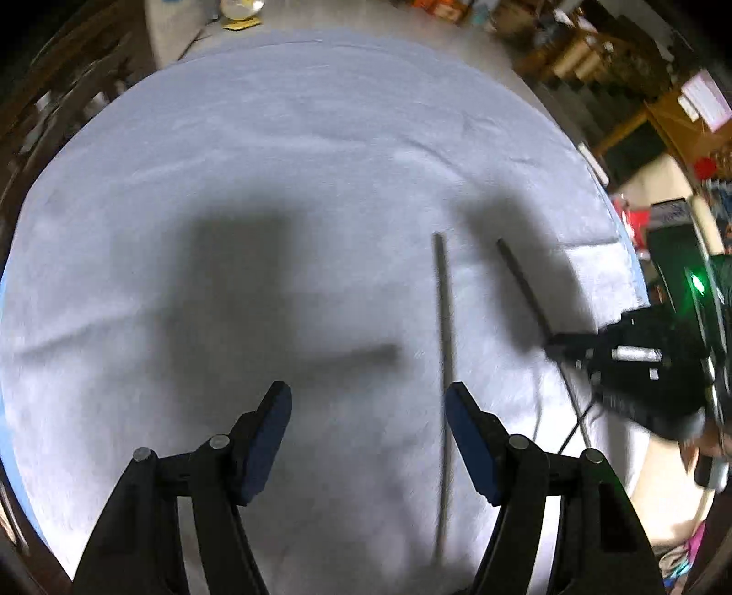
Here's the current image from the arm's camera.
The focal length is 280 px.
Ranking the spot at pixel <161, 442> and the bench at <275, 136> by distance from the camera, which comes out farther?
the bench at <275, 136>
At what distance from the camera does the spot at pixel <387, 213> appear, in centimetres? Round it. Write numbers in words.
eighteen centimetres
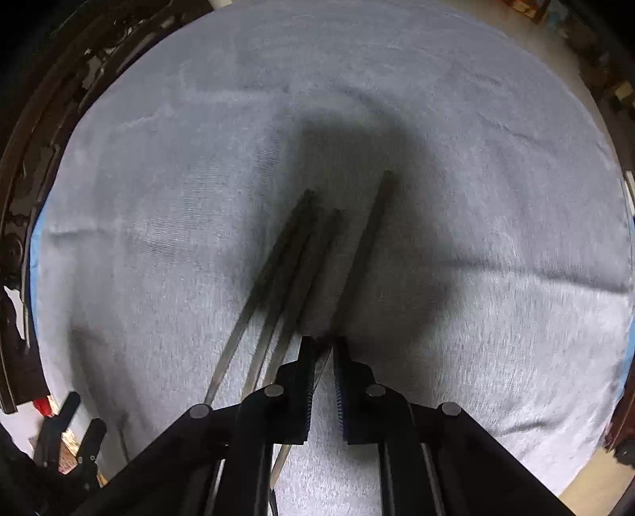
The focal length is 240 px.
Ranking the cloth at <179, 199> and the bench at <496, 238> by distance from the camera, which comes out farther?
the cloth
At what distance from the camera does the spot at pixel <396, 369> appear, in centimetres? Round it. Write numbers in words.
thirteen centimetres
